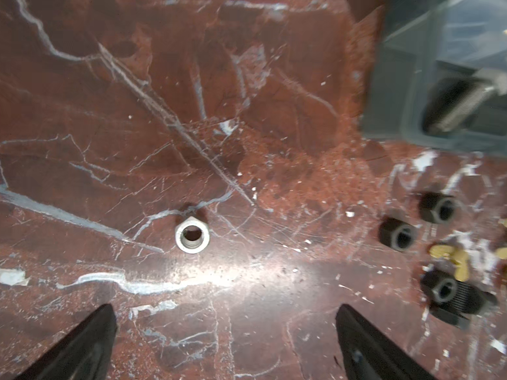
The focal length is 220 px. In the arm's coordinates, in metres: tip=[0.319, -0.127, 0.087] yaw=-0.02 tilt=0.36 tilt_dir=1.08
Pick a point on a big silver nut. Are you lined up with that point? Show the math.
Big silver nut: pixel (191, 230)
Spot straight below the gripper: (209, 247)
Offset right in the image ≈ -0.013 m
Offset up in the image ≈ 0.014 m
Image right, in the arm's axes = (cos(yaw), sin(yaw)) = (cos(-0.02), sin(-0.02)) = (1.000, -0.020)
Image up, in the arm's axes = (-sin(yaw), cos(yaw)) = (0.020, 1.000)
Move = offset right · image right + offset up · image up = -0.013 · (1.000, -0.020) + 0.014 · (0.020, 1.000) = (-0.013, 0.014) m
Target = tip + move = (0.319, -0.127) + (-0.013, 0.014) = (0.306, -0.113) m
Length of the move = √((-0.013)² + 0.014²) = 0.019 m
Lined up (within 0.02 m)? 0.019 < 0.02, so yes
